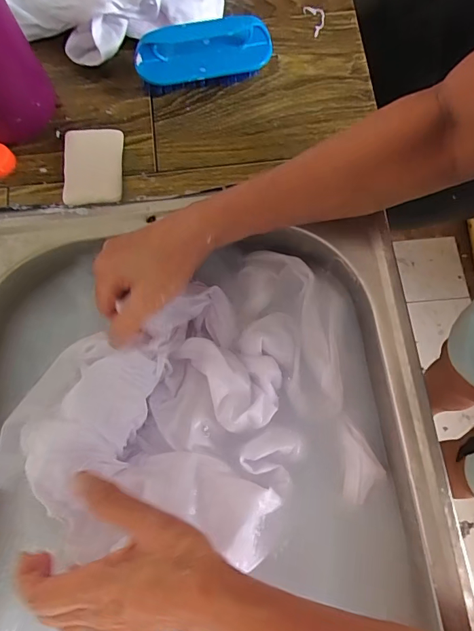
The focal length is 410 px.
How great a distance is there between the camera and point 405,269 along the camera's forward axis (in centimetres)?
124.0

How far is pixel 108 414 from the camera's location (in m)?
0.318

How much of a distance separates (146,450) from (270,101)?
351 mm

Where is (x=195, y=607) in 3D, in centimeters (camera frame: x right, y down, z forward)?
(-2.5, 17.7, 25.1)

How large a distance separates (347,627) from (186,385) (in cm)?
20.5

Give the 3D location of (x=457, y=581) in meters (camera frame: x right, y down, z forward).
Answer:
(0.154, 0.186, 0.290)

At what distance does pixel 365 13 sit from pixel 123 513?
1.071 metres

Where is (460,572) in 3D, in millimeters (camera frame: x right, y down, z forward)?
(157, 180, 291)

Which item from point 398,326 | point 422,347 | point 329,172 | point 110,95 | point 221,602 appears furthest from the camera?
point 422,347

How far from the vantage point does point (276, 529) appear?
1.106 ft

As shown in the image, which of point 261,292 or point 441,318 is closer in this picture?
point 261,292

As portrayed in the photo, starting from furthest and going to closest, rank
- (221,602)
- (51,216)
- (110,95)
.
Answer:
(110,95) → (51,216) → (221,602)

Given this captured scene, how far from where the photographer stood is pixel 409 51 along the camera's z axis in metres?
0.932

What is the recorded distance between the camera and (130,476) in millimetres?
329

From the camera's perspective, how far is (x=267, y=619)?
0.243 meters

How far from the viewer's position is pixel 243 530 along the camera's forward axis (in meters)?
0.324

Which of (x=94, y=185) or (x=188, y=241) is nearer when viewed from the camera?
(x=188, y=241)

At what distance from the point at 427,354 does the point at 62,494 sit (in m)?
1.099

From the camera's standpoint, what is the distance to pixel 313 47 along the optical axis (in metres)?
0.426

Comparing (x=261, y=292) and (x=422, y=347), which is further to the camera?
(x=422, y=347)

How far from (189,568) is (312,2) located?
536 millimetres

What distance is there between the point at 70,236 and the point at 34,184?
0.065 m

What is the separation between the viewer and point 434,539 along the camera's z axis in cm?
30.1
